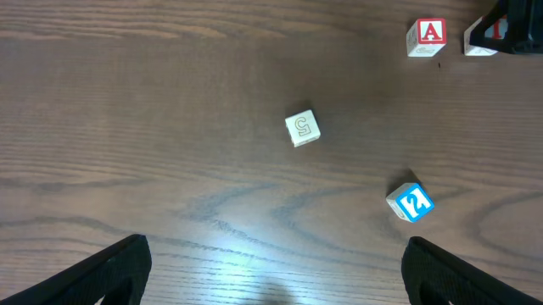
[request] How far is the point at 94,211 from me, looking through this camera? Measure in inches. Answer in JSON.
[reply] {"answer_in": 13.0}
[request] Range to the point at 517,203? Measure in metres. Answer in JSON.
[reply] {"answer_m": 0.298}
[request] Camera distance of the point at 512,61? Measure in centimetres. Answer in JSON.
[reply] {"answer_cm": 31.4}
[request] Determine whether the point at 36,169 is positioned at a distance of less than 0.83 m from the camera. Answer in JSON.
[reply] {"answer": true}
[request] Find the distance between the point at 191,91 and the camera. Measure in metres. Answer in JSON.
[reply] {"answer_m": 0.338}
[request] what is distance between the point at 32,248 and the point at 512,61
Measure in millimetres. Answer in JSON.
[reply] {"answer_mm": 610}
